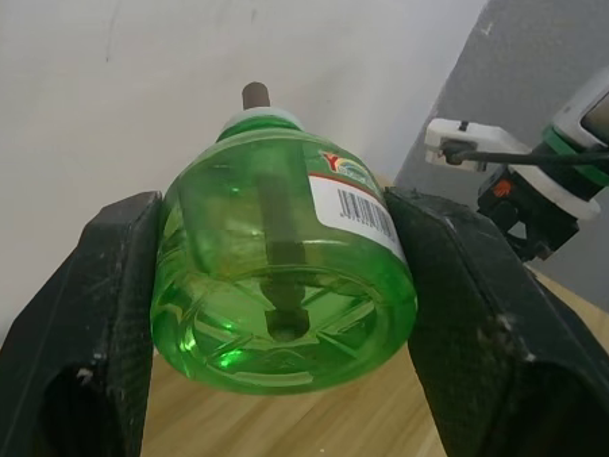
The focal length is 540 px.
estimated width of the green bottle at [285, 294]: 4.6 centimetres
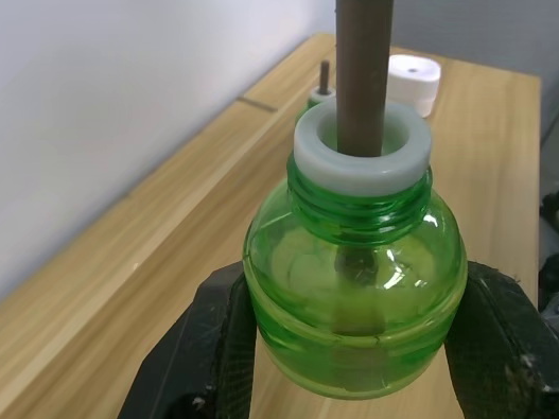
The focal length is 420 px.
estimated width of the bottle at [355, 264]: 3.9 centimetres
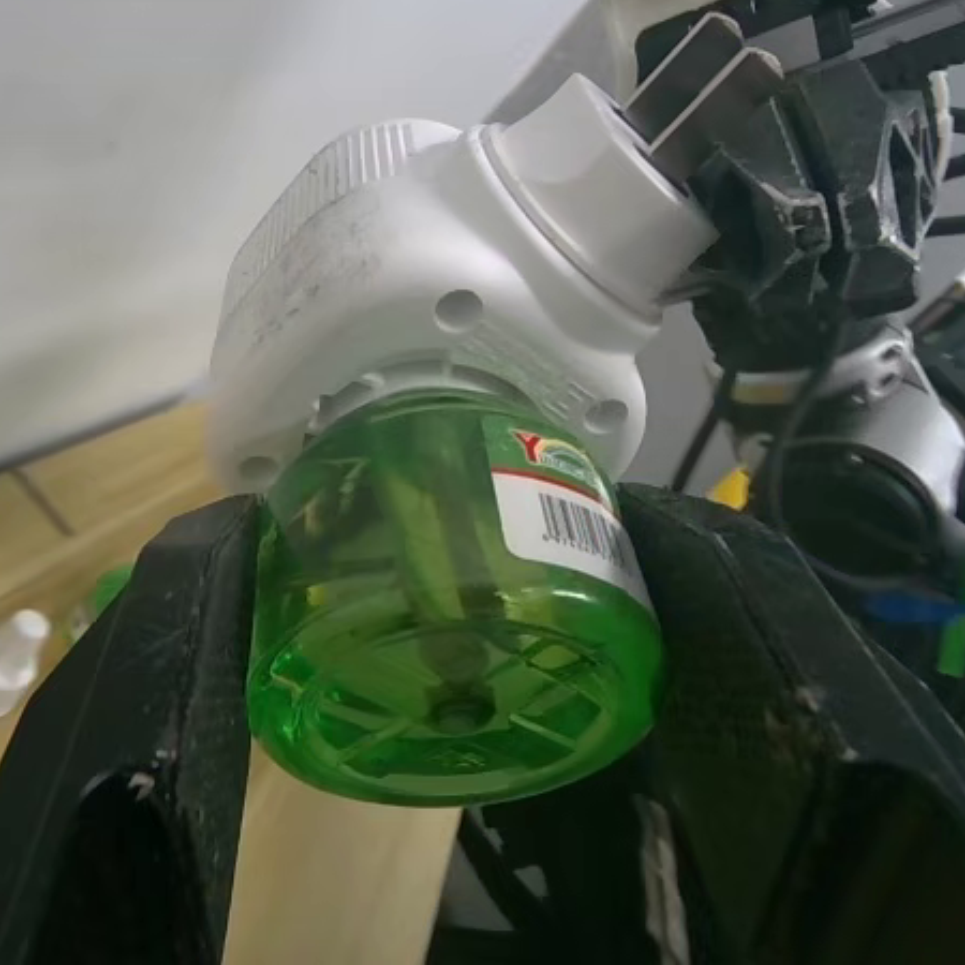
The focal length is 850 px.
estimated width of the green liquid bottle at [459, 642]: 3.7 centimetres
